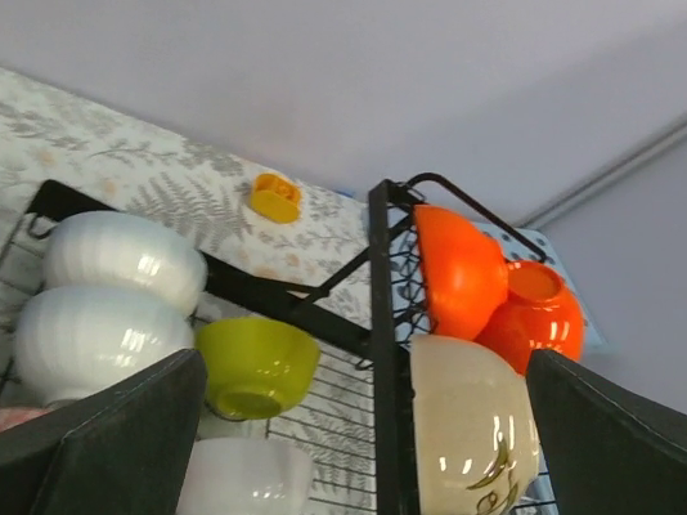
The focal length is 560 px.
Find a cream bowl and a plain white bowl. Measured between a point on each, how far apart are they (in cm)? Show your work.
Cream bowl: pixel (477, 444), depth: about 27.3 cm
Plain white bowl: pixel (115, 249), depth: about 38.0 cm
Gap in the image plane: about 25.3 cm
Depth gap = 38.0 - 27.3 = 10.7 cm
Total distance = sqrt(gap in the image plane^2 + depth gap^2) = sqrt(25.3^2 + 10.7^2) = 27.5 cm
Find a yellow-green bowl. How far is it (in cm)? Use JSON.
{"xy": [263, 355], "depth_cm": 44.2}
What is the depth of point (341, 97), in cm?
66.4
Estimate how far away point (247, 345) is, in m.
0.44
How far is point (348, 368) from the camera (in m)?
0.66
